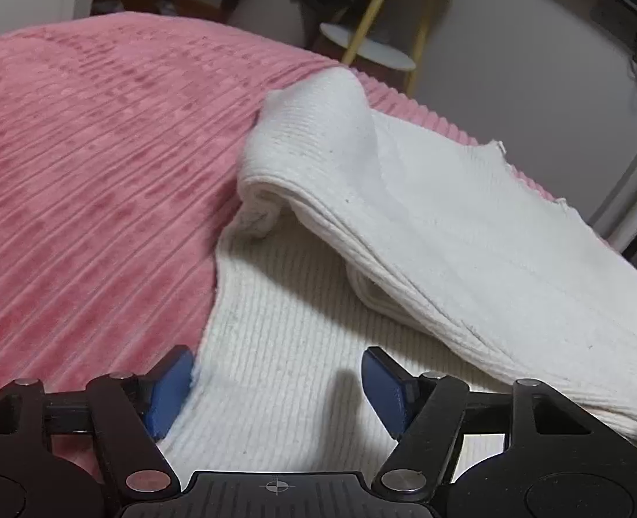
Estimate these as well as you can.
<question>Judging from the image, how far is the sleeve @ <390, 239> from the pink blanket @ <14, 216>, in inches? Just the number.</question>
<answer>6.5</answer>
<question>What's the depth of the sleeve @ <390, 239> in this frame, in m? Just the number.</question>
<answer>0.172</answer>
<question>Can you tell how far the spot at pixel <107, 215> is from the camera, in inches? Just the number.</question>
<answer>7.2</answer>
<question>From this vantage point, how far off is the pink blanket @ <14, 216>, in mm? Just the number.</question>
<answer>160</answer>
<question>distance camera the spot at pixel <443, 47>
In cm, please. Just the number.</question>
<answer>152.6</answer>
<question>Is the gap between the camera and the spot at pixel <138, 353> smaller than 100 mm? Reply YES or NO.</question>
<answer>NO.</answer>
